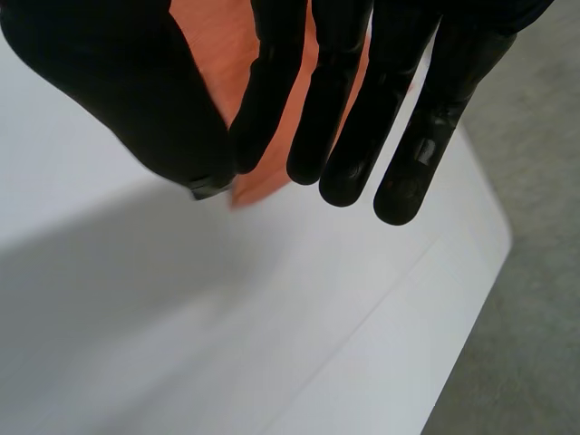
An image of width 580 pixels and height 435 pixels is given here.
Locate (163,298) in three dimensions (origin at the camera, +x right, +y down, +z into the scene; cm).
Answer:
(-8.1, 5.5, 23.4)

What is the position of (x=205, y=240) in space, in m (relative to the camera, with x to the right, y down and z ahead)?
(-0.060, 0.019, 0.264)

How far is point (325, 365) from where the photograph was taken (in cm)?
30.2

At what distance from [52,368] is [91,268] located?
0.184ft

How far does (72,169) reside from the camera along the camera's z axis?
221 millimetres

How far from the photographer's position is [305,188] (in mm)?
347

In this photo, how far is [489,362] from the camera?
821 millimetres

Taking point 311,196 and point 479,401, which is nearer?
point 311,196

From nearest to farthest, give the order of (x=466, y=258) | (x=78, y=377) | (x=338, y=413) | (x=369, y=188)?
1. (x=78, y=377)
2. (x=338, y=413)
3. (x=369, y=188)
4. (x=466, y=258)

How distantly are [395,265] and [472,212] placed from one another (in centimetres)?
26.9

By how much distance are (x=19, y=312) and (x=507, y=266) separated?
79.5 cm

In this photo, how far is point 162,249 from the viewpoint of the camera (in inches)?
9.55

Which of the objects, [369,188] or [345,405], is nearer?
[345,405]

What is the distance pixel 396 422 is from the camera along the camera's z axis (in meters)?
0.337

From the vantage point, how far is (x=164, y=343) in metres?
0.227

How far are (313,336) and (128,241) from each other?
16.8 centimetres

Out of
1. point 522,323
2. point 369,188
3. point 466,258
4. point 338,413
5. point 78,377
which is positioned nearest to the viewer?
point 78,377

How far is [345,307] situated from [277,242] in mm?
94

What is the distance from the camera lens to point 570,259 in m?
0.642

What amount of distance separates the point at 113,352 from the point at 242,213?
13.5cm

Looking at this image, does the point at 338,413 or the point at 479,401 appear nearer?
the point at 338,413

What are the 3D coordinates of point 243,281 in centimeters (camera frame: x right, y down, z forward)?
(-3.4, 5.1, 27.5)

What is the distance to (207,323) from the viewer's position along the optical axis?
0.817 ft
